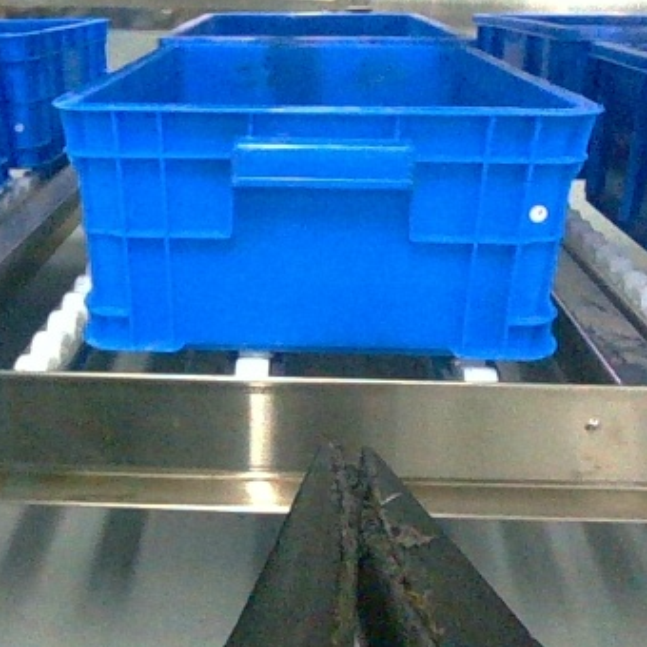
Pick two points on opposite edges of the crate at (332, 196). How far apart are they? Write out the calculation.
Real span ≈ 28.9 cm
Edges: (82, 191), (565, 202)
Span in pixels = √((565 - 82)² + (202 - 191)²) = 483 px
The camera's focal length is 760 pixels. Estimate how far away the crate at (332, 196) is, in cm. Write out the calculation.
Distance = focal length · real span / span in pixels = 760 · 28.9 / 483 = 45.5 cm
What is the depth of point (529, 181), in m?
0.435
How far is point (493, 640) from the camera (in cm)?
6.7
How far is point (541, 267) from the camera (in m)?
0.466
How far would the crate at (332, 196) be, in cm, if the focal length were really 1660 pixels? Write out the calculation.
Distance = focal length · real span / span in pixels = 1660 · 28.9 / 483 = 99.3 cm
